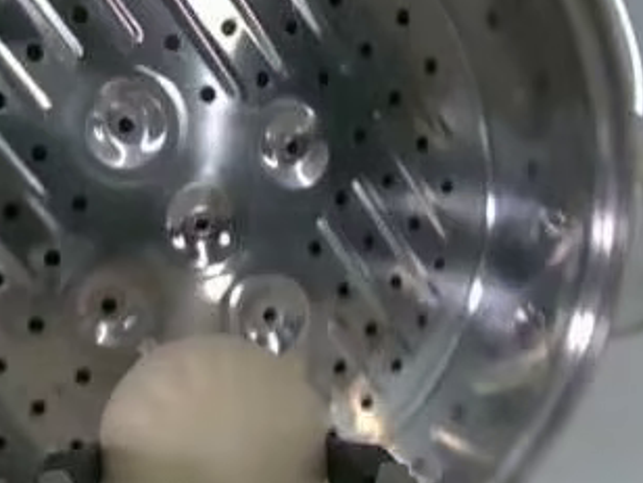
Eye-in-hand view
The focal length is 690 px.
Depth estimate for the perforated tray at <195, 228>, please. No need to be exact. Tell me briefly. The perforated tray at <195, 228> lies at roughly 281 mm from the camera.
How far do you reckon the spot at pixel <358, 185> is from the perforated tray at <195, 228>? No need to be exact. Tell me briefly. Between the spot at pixel <358, 185> and the perforated tray at <195, 228>, the distance is 75 mm.
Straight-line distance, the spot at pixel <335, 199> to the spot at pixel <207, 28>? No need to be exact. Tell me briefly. The spot at pixel <335, 199> and the spot at pixel <207, 28> are 88 mm apart.
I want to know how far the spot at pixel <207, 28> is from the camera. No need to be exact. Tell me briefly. In camera coordinates, the spot at pixel <207, 28> has a depth of 273 mm.
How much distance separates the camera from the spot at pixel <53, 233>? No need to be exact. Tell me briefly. Relative to the camera, the spot at pixel <53, 233> sits at a depth of 257 mm.
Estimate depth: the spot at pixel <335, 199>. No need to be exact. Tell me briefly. The spot at pixel <335, 199> has a depth from the camera of 307 mm.
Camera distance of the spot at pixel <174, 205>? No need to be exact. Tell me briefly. The camera sees the spot at pixel <174, 205> at a depth of 276 mm.
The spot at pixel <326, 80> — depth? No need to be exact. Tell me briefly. Measured from the camera, the spot at pixel <326, 80> is 298 mm away.
